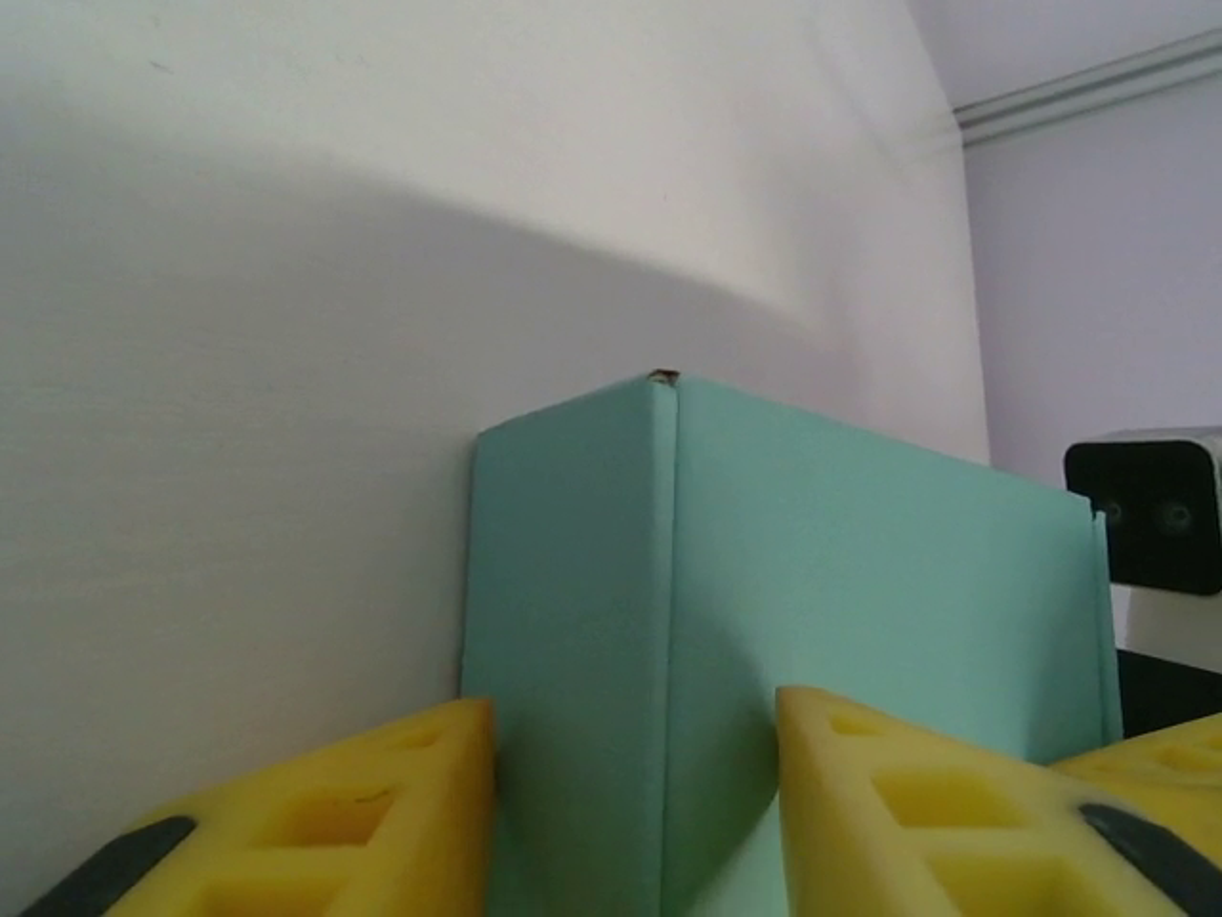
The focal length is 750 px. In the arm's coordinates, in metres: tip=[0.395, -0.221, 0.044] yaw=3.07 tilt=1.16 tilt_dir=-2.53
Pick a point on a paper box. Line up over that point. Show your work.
Paper box: pixel (659, 575)
Where the gripper would land: (620, 736)
Error right in the image ~ -0.011 m (measured in the arm's xy plane; from this camera angle, the point appears right of the landing spot)
Error up in the image ~ 0.019 m
Image right, in the arm's axes = (cos(yaw), sin(yaw)) = (cos(3.07), sin(3.07)) = (-0.997, 0.072)
Image up, in the arm's axes = (-sin(yaw), cos(yaw)) = (-0.072, -0.997)
Move = error right * image right + error up * image up = -0.011 * (-0.997, 0.072) + 0.019 * (-0.072, -0.997) = (0.010, -0.020) m
New position = tip + move = (0.395, -0.221) + (0.010, -0.020) = (0.405, -0.241) m
Length of the move = sqrt(0.010**2 + (-0.020)**2) = 0.022 m
Already lined up (within 0.02 m)? 0.022 >= 0.02, so no
